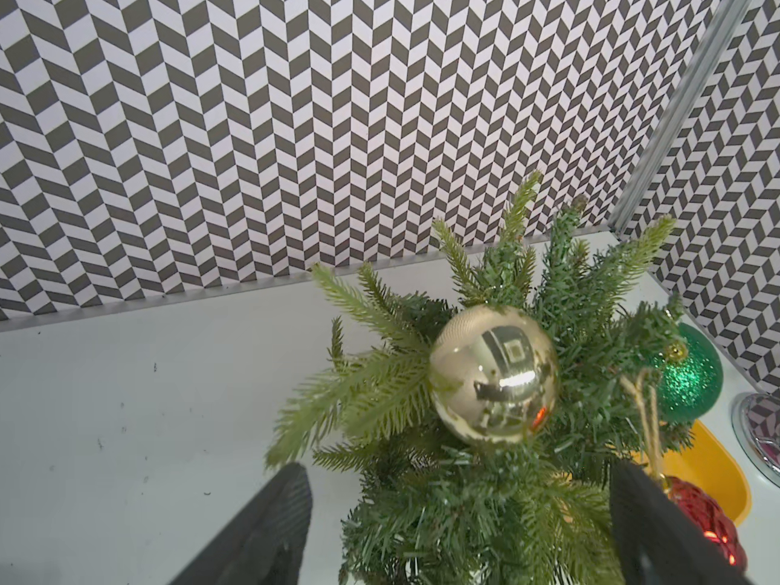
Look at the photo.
From the wrist camera, does the gold ornament @ [493, 355] show up left or right of the gripper?
Right.
Give the along-axis distance from the fingertip plane to the gold ornament @ [493, 355]. Measure in centimeters.
6.4 centimeters.
